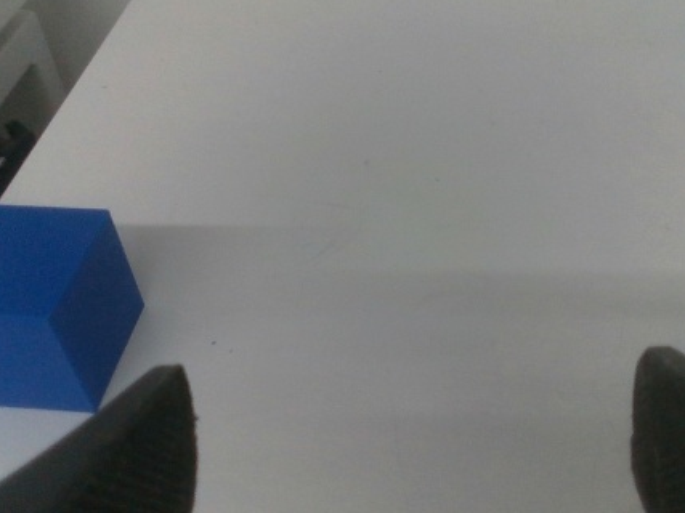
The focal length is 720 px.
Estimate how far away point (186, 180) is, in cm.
33.4
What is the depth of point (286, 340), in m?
0.260
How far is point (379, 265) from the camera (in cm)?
28.9
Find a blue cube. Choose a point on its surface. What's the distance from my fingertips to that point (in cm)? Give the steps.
Where the fingertips would meet: pixel (427, 402), depth: about 11.9 cm
Blue cube: pixel (20, 305), depth: about 21.3 cm
Ahead = object depth - fingertip depth = 21.3 - 11.9 = 9.4 cm
Right of the fingertips: about -11.6 cm
Down from the fingertips: about -0.6 cm
Distance = sqrt(ahead^2 + right^2 + down^2) = sqrt(9.4^2 + (-11.6)^2 + (-0.6)^2) = 14.9 cm
